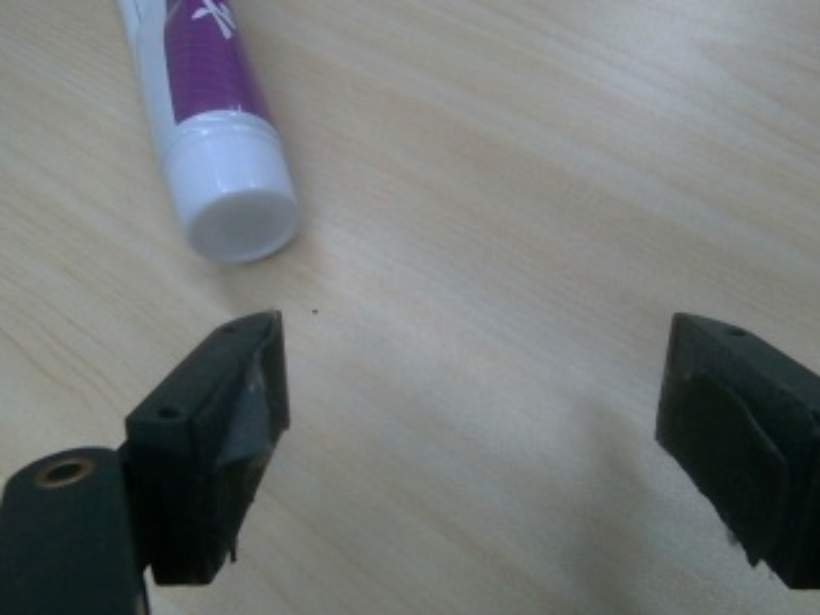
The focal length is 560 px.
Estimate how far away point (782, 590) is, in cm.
10.6
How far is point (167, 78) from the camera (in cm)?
13.0
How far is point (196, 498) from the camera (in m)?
0.065
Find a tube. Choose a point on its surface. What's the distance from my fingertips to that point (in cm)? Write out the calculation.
Where the fingertips would meet: pixel (465, 339), depth ≈ 11.2 cm
Tube: pixel (213, 131), depth ≈ 12.2 cm
Forward = object depth - fingertip depth = 12.2 - 11.2 = 1.0 cm
Right of the fingertips ≈ -5.4 cm
Down from the fingertips ≈ -4.5 cm
Straight-line distance = sqrt(forward^2 + right^2 + down^2) = sqrt(1.0^2 + (-5.4)^2 + (-4.5)^2) = 7.1 cm
